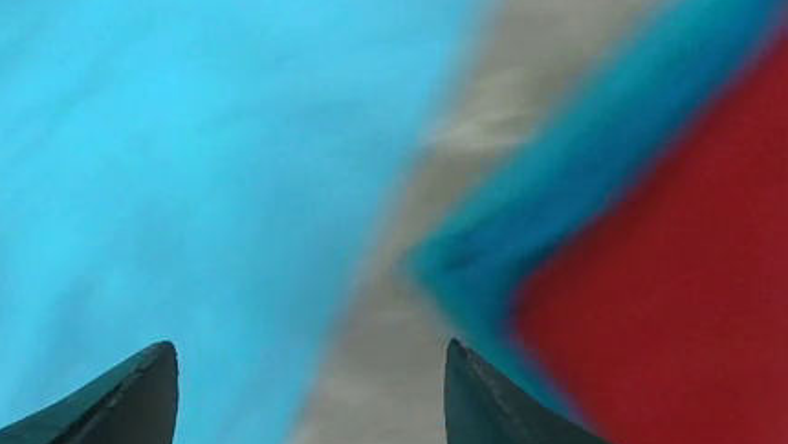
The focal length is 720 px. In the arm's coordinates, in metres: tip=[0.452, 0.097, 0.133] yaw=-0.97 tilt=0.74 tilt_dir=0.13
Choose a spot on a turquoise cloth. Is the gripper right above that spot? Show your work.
Turquoise cloth: pixel (85, 99)
Spot straight below the gripper: (197, 255)
Gap right in the image ≈ -0.034 m
Gap up in the image ≈ 0.053 m
Image right, in the arm's axes = (cos(yaw), sin(yaw)) = (cos(-0.97), sin(-0.97)) = (0.565, -0.825)
Image up, in the arm's axes = (-sin(yaw), cos(yaw)) = (0.825, 0.565)
Move = gap right · image right + gap up · image up = -0.034 · (0.565, -0.825) + 0.053 · (0.825, 0.565) = (0.025, 0.058) m
Target = tip + move = (0.452, 0.097) + (0.025, 0.058) = (0.477, 0.155) m
Length of the move = √(0.025² + 0.058²) = 0.063 m
Lined up (within 0.02 m)? 0.063 ≥ 0.02, so no
